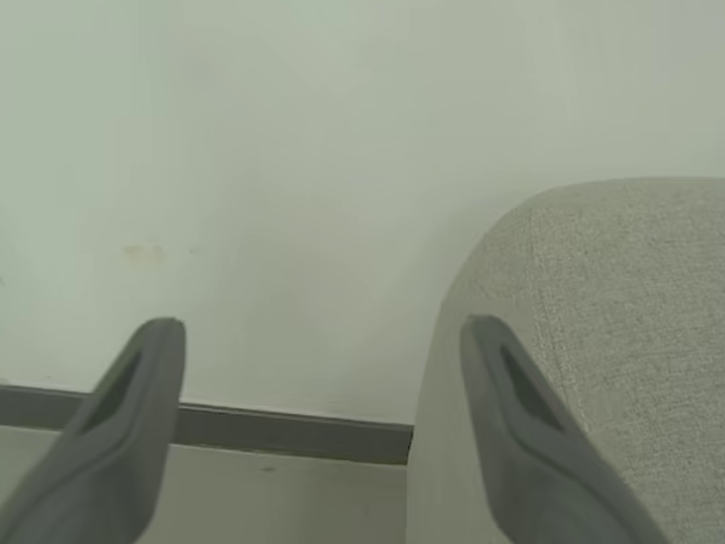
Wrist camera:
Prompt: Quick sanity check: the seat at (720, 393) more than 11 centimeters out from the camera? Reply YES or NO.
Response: YES

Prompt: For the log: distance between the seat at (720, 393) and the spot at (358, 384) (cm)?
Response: 38.5 centimeters

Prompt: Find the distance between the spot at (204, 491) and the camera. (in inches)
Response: 24.1 inches

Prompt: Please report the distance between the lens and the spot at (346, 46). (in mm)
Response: 452 millimeters

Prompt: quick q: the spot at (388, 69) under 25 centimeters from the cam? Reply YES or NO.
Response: NO

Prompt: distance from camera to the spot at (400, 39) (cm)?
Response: 44.6 centimeters

